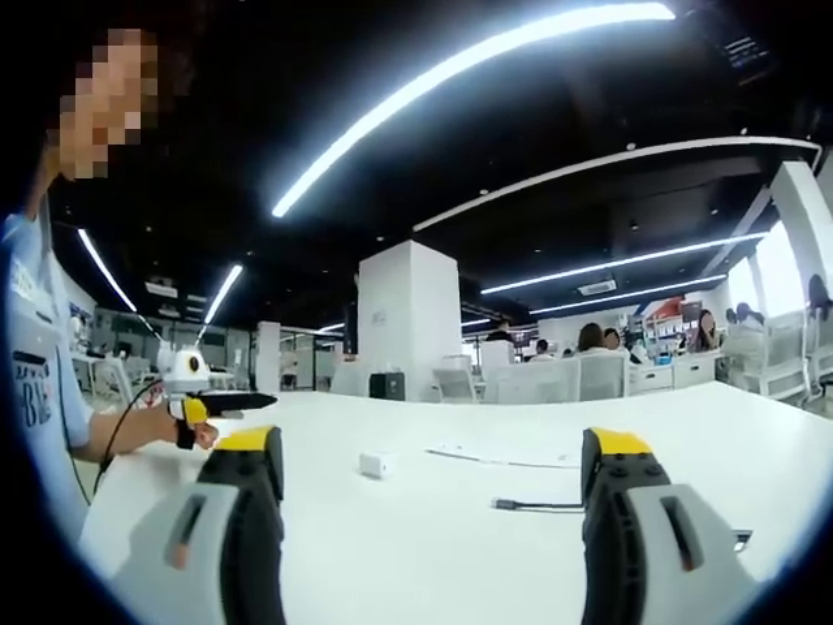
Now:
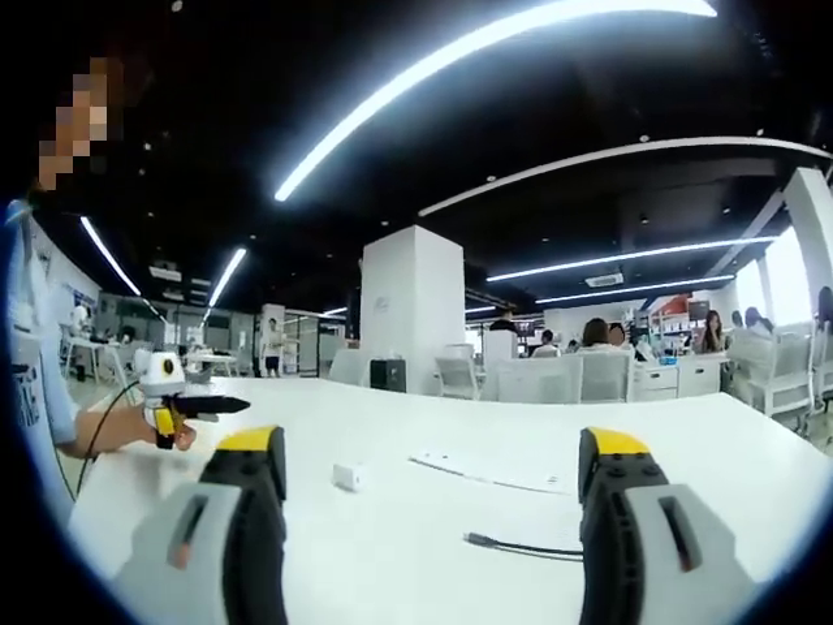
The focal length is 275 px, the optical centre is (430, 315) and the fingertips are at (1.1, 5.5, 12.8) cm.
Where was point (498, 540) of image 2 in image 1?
[523, 502]
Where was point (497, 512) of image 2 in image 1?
[514, 486]
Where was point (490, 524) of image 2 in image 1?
[509, 493]
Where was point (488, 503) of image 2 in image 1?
[505, 480]
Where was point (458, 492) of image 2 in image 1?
[476, 474]
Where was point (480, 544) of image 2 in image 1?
[507, 508]
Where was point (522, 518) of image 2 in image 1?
[538, 489]
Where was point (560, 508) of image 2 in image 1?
[571, 479]
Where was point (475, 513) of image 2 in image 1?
[497, 486]
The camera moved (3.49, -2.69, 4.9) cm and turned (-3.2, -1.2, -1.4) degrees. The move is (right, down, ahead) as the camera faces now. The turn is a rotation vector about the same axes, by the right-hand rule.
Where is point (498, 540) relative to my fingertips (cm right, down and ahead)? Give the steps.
Same point in image 1: (523, 502)
Lens distortion: too large to triangulate
Estimated depth ≈ 20.0 cm
Right of the camera ≈ 6.9 cm
Down from the camera ≈ 22.5 cm
Offset = (right, down, depth) − fingertips = (6.9, 22.5, 20.0) − (1.1, 5.5, 12.8) = (5.8, 17.0, 7.2) cm
Between the fingers? no
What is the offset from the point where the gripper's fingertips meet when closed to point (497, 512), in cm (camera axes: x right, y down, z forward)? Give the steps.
Same point in image 1: (514, 486)
Lens distortion: too large to triangulate
Estimated depth ≈ 25.7 cm
Right of the camera ≈ 8.0 cm
Down from the camera ≈ 23.4 cm
Offset = (right, down, depth) − fingertips = (8.0, 23.4, 25.7) − (1.1, 5.5, 12.8) = (6.9, 17.9, 12.9) cm
Between the fingers? no
